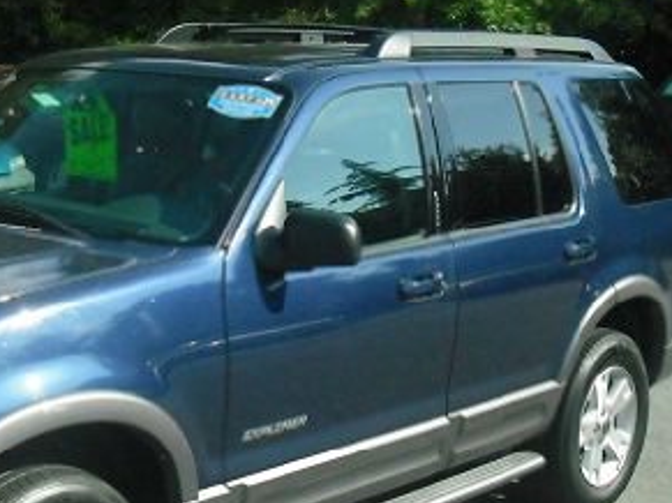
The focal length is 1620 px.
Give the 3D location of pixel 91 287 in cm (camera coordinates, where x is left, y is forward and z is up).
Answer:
(65, 426, -9)

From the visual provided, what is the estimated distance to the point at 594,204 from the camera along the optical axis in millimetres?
6265

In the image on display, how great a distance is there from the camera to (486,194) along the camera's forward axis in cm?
569

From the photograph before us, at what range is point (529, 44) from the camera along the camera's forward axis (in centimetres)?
639

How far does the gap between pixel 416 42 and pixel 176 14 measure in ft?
61.9

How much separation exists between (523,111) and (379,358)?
4.44 ft

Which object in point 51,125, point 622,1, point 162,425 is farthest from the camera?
point 622,1

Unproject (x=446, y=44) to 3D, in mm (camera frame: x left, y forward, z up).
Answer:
(-395, 5928, 741)

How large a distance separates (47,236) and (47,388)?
794 millimetres

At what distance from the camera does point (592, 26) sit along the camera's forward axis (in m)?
21.5

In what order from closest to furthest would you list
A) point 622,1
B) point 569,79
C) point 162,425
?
1. point 162,425
2. point 569,79
3. point 622,1

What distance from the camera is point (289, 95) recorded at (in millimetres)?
4986

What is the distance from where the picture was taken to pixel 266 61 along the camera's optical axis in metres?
5.29

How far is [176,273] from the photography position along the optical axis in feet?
14.6

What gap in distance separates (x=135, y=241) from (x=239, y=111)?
0.58 metres

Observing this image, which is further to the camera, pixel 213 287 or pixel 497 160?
pixel 497 160

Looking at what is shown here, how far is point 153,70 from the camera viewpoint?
5235mm

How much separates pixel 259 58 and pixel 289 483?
4.71 feet

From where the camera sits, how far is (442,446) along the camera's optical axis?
18.0 feet

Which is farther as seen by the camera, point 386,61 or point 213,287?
point 386,61

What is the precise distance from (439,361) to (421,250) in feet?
1.26

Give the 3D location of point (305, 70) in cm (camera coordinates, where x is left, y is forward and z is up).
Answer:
(10, 512, 57)
